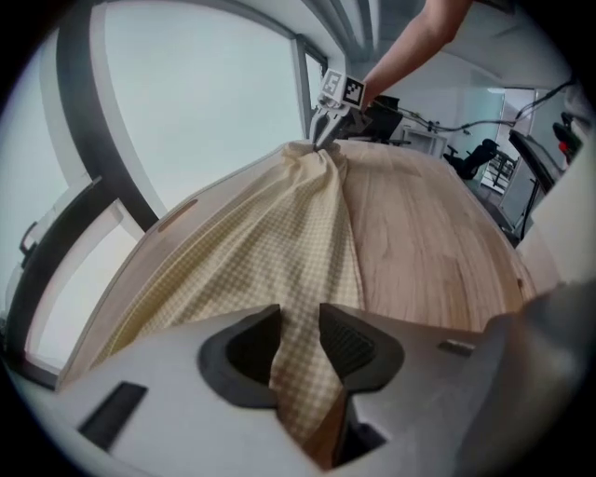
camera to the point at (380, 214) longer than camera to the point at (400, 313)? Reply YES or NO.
YES
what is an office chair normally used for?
it's for sitting on, usually while working at a desk.
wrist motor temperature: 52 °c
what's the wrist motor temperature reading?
52 °c
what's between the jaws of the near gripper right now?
a piece of fabric is between its black jaws.
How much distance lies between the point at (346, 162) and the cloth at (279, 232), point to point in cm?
30.6 centimetres
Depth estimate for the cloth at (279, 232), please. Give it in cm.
16.6 centimetres
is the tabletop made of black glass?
no, the tabletop has a light wood look.
